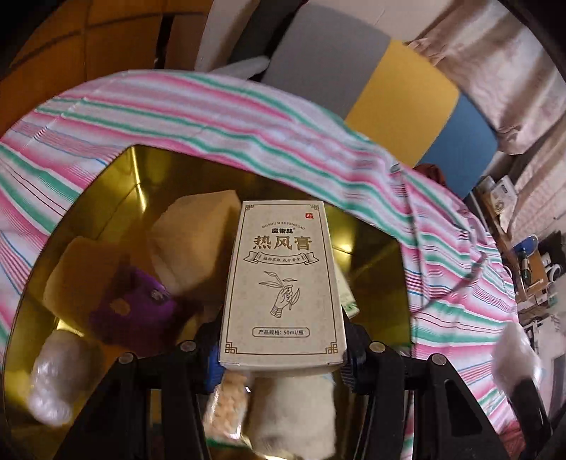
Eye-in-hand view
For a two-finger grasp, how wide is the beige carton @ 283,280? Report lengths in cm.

5.1 centimeters

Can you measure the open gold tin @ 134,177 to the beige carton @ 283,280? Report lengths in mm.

185 millimeters

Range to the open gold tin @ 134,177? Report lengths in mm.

173 millimeters

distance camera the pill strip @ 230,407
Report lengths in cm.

10.2 centimeters

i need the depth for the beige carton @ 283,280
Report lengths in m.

0.099 meters

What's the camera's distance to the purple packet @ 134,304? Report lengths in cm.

10.5 centimeters

